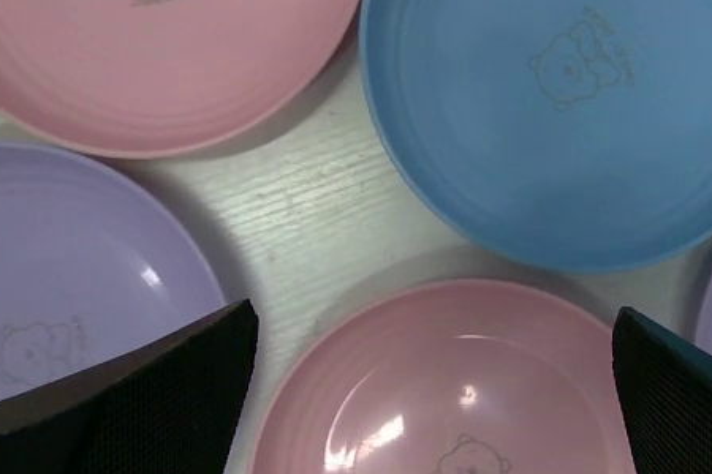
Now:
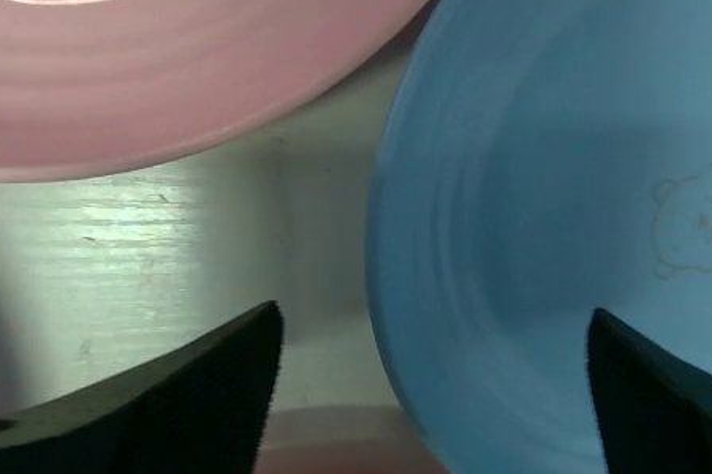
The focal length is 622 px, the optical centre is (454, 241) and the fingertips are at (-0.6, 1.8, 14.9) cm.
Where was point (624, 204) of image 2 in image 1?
[516, 78]
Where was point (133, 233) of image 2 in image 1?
[278, 184]
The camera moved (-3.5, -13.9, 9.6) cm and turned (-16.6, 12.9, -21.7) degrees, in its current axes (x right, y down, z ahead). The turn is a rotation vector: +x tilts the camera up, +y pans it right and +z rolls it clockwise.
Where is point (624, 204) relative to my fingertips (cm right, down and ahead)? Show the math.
In image 1: (516, 78)
Lens distortion: small
With the camera's turn undone = (516, 78) rotated by (16.6, -12.9, 21.7) degrees = (476, -117)
Parallax in y = -117 - 204 = -321 px
Pixels from centre = -117 - 241 = -358 px
Depth = (focal length × move down - pixels from centre × move ahead) / parallax = (622 × (-13.9) - (-358) × 9.6) / (-321) = (-8645.8 - (-3436.8)) / (-321) = -5209 / (-321) = 16.2 cm
Right of the camera = (x - centre x) × depth / focal length = (624 - 454) × 16.2 / 622 = 4.4 cm
Down from the camera = (y - centre y) × depth / focal length = (204 - 241) × 16.2 / 622 = -1.0 cm
From the fingertips = (right, down, depth) - fingertips = (4.4, -1.0, 16.2) - (-0.6, 1.8, 14.9) = (5.0, -2.8, 1.3) cm
If I closed now, would that point be between the fingertips? no
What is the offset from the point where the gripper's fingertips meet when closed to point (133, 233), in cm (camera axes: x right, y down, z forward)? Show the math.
In image 1: (278, 184)
Lens distortion: small
With the camera's turn undone = (278, 184) rotated by (16.6, -12.9, 21.7) degrees = (171, -125)
Parallax in y = -125 - 233 = -358 px
Pixels from centre = -125 - 241 = -366 px
Depth = (focal length × move down - pixels from centre × move ahead) / parallax = (622 × (-13.9) - (-366) × 9.6) / (-358) = (-8645.8 - (-3513.6)) / (-358) = -5132.2 / (-358) = 14.3 cm
Right of the camera = (x - centre x) × depth / focal length = (133 - 454) × 14.3 / 622 = -7.4 cm
Down from the camera = (y - centre y) × depth / focal length = (233 - 241) × 14.3 / 622 = -0.2 cm
From the fingertips = (right, down, depth) - fingertips = (-7.4, -0.2, 14.3) - (-0.6, 1.8, 14.9) = (-6.8, -2.0, -0.6) cm
If I closed now, would that point be between the fingertips? no
